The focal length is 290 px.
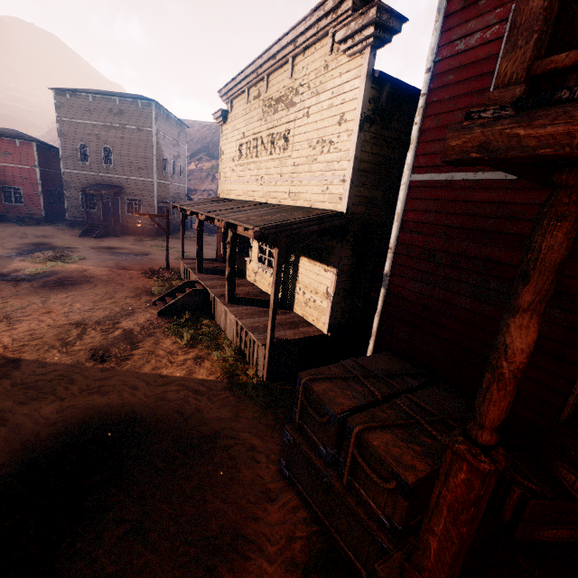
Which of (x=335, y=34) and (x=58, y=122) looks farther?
(x=58, y=122)

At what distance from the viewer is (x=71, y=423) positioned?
211 inches

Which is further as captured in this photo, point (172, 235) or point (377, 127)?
point (172, 235)

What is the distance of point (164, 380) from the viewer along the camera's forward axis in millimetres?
6855

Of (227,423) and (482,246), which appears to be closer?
(482,246)

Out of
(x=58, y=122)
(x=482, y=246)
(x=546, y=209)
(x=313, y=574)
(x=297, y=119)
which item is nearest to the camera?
(x=546, y=209)

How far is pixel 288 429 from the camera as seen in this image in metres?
4.56

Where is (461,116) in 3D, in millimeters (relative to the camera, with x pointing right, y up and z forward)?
(2816, 2831, 4730)

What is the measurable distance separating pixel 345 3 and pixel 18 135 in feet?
99.3

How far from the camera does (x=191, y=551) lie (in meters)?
3.63

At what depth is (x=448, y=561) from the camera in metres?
2.37

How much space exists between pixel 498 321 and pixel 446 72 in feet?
13.9

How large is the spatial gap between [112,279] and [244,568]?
531 inches

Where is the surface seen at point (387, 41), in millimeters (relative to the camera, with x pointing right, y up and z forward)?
(2053, 5147, 6000)

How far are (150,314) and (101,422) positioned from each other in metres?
5.34

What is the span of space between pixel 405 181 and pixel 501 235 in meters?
2.07

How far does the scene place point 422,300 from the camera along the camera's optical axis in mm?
5520

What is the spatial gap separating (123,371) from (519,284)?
7.79 meters

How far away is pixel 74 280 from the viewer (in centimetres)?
1309

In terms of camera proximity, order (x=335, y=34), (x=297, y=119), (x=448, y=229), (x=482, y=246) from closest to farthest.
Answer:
1. (x=482, y=246)
2. (x=448, y=229)
3. (x=335, y=34)
4. (x=297, y=119)

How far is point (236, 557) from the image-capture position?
11.8ft

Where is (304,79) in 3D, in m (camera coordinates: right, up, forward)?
(0.45, 5.89, 8.15)

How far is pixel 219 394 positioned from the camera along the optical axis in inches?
259
